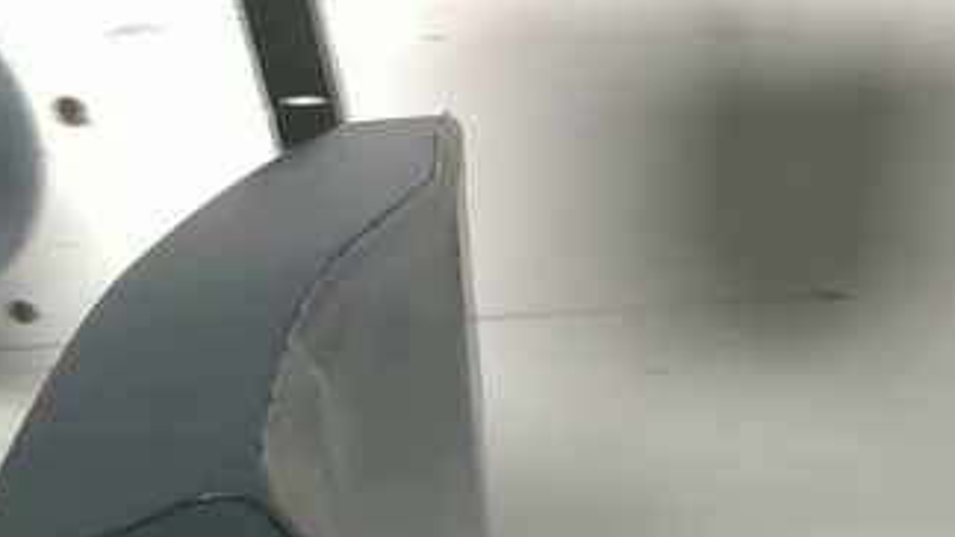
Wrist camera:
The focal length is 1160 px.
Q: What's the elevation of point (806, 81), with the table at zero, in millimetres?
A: 0
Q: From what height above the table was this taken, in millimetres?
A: 262
